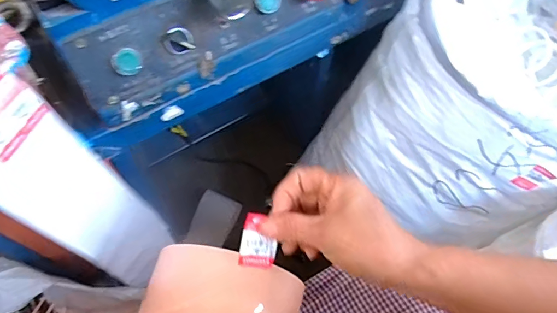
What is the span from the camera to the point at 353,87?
2.078 ft

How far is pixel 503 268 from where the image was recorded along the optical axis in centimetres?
29.1

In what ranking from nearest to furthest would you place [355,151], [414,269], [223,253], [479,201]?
[414,269]
[223,253]
[479,201]
[355,151]

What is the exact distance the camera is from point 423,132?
0.519 metres

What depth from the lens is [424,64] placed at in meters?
0.484

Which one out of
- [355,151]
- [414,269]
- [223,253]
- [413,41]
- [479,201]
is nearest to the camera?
[414,269]

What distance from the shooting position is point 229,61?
1.581 ft

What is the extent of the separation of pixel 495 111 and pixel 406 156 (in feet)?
0.465

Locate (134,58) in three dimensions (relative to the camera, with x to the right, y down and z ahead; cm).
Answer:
(-14.4, -9.8, 41.2)

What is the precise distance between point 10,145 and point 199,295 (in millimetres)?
198

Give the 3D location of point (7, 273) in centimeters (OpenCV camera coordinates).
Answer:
(-36.5, 15.8, 55.6)

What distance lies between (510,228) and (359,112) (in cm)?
26.7

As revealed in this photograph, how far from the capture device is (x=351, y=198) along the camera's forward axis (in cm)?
31.1

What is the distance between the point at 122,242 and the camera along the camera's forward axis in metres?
0.478

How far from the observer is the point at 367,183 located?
2.110 feet

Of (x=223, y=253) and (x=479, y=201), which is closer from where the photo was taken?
(x=223, y=253)

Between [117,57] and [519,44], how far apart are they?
1.626 ft

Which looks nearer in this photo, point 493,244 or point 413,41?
point 413,41

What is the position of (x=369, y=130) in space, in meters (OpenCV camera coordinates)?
(0.133, -0.038, 0.596)

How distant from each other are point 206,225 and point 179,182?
118 mm

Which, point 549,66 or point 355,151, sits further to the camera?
point 355,151

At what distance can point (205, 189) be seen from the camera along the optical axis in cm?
92.5

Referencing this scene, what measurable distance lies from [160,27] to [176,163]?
1.638 feet
